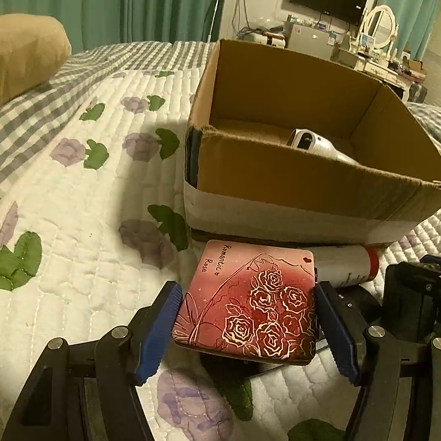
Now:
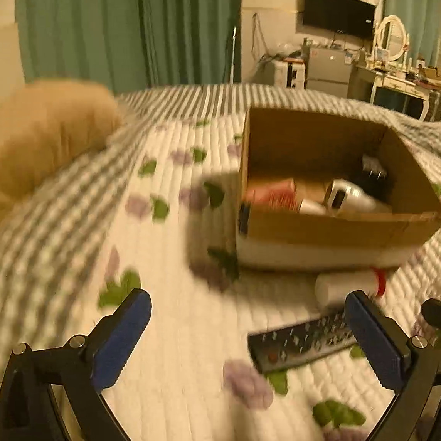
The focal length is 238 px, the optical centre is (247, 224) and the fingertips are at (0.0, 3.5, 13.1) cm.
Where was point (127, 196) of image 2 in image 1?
[59, 138]
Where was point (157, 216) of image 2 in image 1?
[91, 162]
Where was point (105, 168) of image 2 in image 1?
[40, 107]
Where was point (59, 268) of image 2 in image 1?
out of view
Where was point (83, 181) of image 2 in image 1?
[10, 119]
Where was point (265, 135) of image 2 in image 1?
[236, 74]
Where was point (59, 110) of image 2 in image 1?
[0, 40]
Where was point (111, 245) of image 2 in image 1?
[21, 195]
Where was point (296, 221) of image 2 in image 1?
[264, 163]
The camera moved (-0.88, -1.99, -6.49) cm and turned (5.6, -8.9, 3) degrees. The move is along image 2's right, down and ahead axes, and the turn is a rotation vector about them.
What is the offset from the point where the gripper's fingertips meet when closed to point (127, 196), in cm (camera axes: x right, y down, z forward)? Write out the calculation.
Same point in image 1: (59, 138)
Lens distortion: too large to triangulate
Estimated depth: about 25.7 cm
Right of the camera: about -14.3 cm
Down from the camera: about -3.4 cm
Offset = (right, down, depth) - fingertips = (-14.3, -3.4, 25.7) - (0.0, 3.5, 13.1) = (-14.3, -6.9, 12.6) cm
If I closed now, would that point be between the fingertips? no
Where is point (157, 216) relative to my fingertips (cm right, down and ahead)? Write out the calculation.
Same point in image 1: (91, 162)
Lens distortion: too large to triangulate
Estimated depth: about 26.1 cm
Right of the camera: about -10.3 cm
Down from the camera: about -0.9 cm
Offset = (right, down, depth) - fingertips = (-10.3, -0.9, 26.1) - (0.0, 3.5, 13.1) = (-10.3, -4.4, 13.0) cm
If I closed now, would that point be between the fingertips? no
